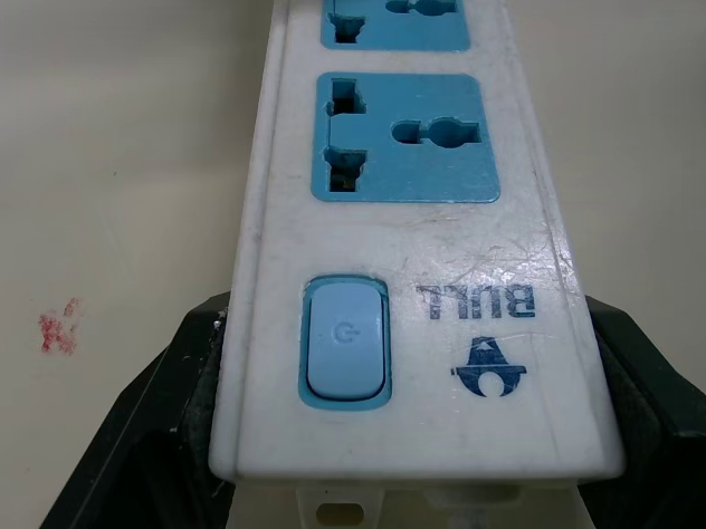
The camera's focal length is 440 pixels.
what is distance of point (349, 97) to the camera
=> Depth: 9.2 centimeters.
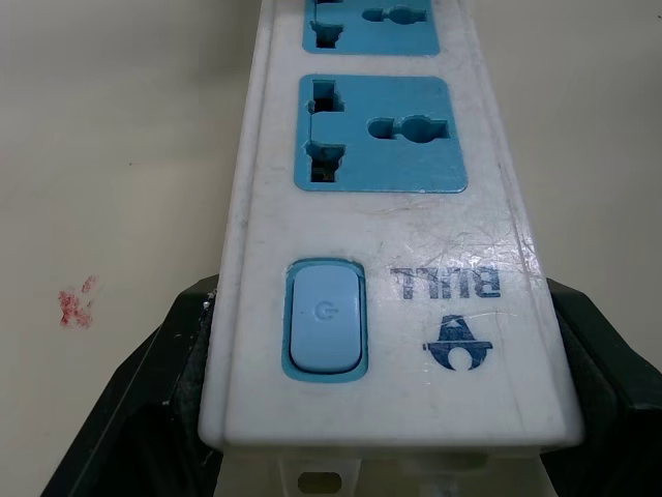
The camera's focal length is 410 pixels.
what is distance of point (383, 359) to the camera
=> Depth: 6.3 centimeters.
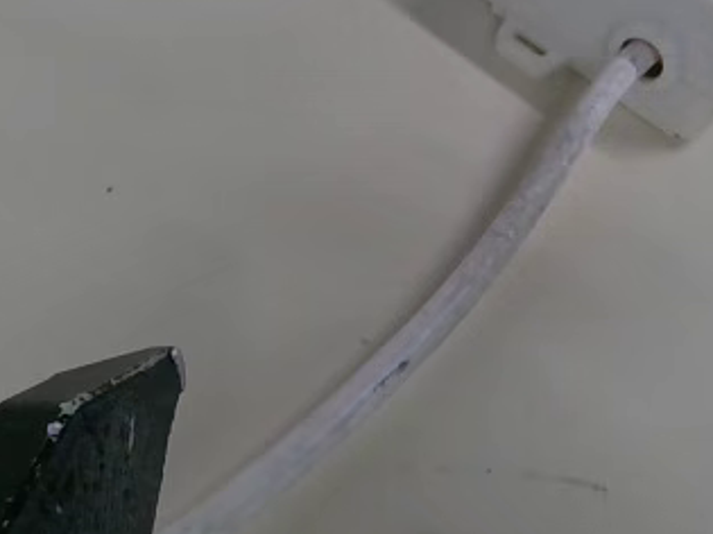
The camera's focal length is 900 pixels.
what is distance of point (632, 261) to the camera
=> Depth: 16.1 centimeters.
